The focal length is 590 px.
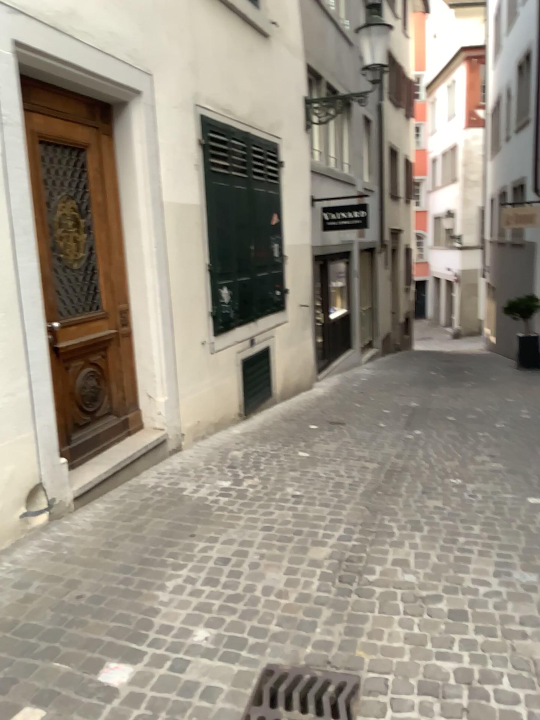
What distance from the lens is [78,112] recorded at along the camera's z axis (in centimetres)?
415

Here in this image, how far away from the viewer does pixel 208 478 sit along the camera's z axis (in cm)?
439

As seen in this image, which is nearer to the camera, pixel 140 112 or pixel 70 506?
pixel 70 506

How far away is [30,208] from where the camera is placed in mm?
3359

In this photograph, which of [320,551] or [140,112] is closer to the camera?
[320,551]

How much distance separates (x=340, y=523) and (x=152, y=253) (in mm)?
2551

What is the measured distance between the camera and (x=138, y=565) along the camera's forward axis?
3.07m

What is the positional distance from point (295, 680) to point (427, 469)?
2.52 meters

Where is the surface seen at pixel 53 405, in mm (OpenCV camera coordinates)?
(-1437, 311, 3920)

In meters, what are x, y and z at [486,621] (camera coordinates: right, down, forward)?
(0.90, 1.10, 2.47)

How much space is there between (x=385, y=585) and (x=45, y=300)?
261 cm

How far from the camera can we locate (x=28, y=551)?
322 centimetres

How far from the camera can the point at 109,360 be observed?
4582mm

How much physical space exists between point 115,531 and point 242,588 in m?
0.99

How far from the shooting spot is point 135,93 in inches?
173

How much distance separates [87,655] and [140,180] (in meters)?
3.42

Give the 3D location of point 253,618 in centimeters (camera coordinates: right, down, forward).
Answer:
(-8, 115, 261)

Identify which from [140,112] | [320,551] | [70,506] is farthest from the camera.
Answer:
[140,112]

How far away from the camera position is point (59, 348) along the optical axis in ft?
13.1

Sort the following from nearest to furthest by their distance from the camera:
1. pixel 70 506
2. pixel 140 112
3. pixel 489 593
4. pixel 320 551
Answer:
pixel 489 593 < pixel 320 551 < pixel 70 506 < pixel 140 112

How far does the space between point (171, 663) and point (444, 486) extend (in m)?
2.39

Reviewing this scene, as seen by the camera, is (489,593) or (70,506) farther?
(70,506)

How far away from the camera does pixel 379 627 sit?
2.50 metres
